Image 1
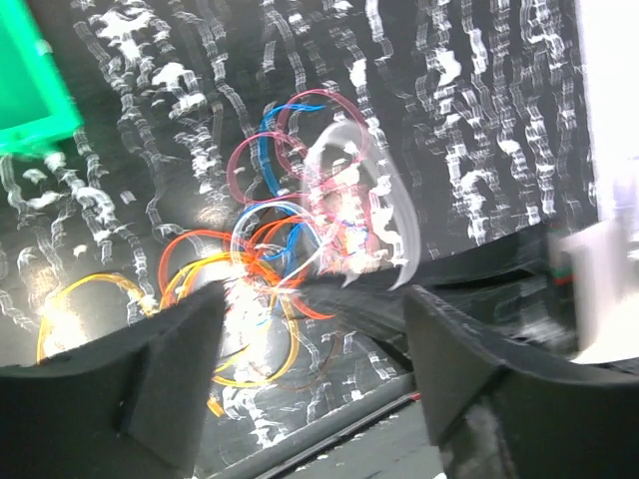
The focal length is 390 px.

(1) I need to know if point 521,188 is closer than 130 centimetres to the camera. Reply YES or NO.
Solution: YES
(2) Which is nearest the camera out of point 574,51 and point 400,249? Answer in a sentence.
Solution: That would be point 400,249.
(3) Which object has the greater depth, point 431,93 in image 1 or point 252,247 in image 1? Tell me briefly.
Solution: Probably point 431,93 in image 1.
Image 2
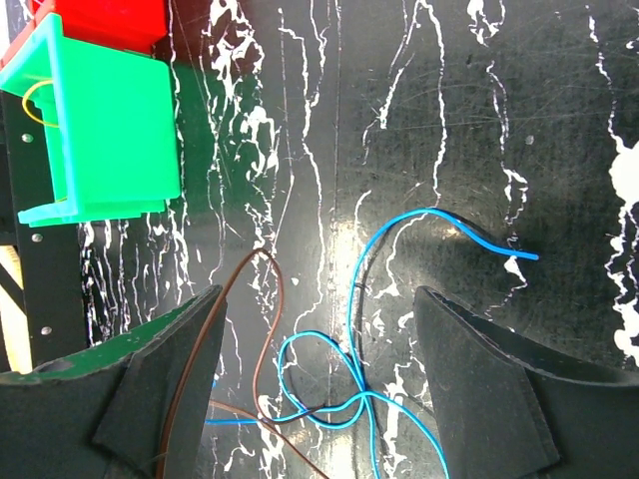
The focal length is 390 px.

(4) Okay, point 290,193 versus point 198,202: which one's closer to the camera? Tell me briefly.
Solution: point 290,193
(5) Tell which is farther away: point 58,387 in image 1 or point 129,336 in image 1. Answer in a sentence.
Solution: The more distant is point 129,336 in image 1.
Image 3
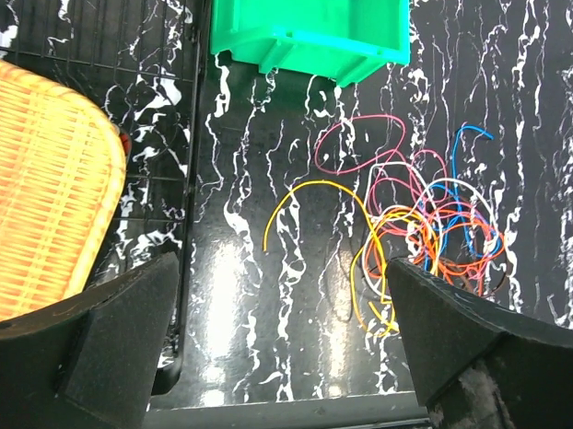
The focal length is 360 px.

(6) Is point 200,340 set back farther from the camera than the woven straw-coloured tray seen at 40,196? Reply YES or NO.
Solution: YES
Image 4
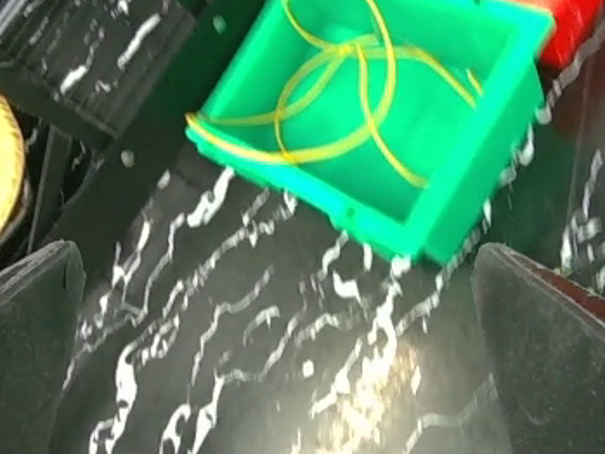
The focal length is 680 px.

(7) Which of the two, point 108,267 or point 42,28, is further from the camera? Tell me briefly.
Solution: point 42,28
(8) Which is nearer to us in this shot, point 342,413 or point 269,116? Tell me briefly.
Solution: point 342,413
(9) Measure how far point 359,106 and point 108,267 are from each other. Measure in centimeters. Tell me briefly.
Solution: 19.6 centimetres or so.
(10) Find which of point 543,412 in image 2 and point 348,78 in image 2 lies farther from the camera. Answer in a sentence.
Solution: Point 348,78 in image 2 is more distant.
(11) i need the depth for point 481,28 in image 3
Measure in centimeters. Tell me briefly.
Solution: Around 49.3 centimetres.
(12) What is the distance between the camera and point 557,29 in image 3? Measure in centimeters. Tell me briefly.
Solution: Estimated at 55.7 centimetres.
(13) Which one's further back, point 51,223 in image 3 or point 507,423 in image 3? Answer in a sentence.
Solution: I think point 51,223 in image 3.
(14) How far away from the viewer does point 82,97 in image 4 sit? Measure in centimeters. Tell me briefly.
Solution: 50.3 centimetres, roughly.
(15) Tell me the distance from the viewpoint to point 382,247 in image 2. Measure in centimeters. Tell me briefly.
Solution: Somewhere near 19.4 centimetres.
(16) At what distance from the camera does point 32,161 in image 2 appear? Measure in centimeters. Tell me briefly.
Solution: About 36.8 centimetres.
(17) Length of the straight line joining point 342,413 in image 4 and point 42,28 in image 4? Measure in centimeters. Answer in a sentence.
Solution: That's roughly 39.8 centimetres.
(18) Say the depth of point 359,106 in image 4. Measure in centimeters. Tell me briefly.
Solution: Close to 39.7 centimetres.
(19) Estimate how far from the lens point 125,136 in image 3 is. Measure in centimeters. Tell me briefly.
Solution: Estimated at 27.1 centimetres.
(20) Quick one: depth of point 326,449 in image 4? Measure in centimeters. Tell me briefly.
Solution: Estimated at 35.7 centimetres.
